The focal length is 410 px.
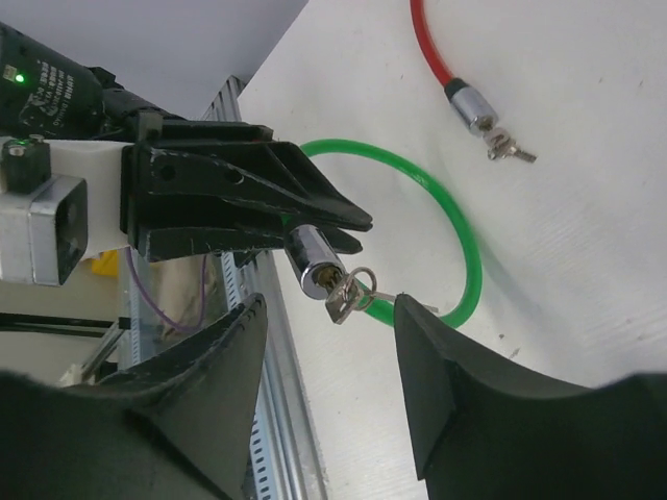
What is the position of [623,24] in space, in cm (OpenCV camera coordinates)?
(21.8, -17.3, 30.4)

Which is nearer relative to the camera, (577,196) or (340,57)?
(577,196)

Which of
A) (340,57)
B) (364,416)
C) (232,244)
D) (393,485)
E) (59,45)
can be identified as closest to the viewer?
(232,244)

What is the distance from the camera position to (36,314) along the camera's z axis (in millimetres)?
2317

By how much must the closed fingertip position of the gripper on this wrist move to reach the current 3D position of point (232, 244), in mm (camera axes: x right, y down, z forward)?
(-57, -23, 82)

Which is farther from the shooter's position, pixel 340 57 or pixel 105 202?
pixel 340 57

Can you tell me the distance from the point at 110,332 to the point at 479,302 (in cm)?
86.8

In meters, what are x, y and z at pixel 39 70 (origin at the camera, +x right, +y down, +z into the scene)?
(-0.157, -0.097, 0.213)

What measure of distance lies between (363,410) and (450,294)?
147mm

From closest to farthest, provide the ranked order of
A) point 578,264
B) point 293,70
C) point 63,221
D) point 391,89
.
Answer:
point 63,221
point 578,264
point 391,89
point 293,70

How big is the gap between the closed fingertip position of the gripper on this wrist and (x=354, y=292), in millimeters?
18

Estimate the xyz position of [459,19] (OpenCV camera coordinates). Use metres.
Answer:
(0.129, -0.242, 0.417)

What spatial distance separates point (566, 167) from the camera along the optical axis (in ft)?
1.022

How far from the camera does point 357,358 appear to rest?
419 millimetres

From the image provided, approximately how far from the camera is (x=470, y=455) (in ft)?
0.222

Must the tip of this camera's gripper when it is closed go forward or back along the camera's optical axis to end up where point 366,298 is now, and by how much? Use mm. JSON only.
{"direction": "forward", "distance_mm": 22}

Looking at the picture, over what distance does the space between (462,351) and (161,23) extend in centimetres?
79.3

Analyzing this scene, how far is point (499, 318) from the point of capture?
32.5cm

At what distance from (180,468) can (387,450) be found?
34.5cm

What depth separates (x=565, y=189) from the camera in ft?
1.014

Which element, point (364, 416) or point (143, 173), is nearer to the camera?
point (143, 173)

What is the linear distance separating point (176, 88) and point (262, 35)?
0.640 ft

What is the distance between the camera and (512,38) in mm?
368

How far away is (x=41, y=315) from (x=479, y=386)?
2.867 m

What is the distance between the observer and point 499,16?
15.07 inches

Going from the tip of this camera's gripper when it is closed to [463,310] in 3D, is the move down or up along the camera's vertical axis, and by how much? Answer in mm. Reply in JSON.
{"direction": "down", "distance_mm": 28}

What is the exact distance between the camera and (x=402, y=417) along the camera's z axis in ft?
1.206
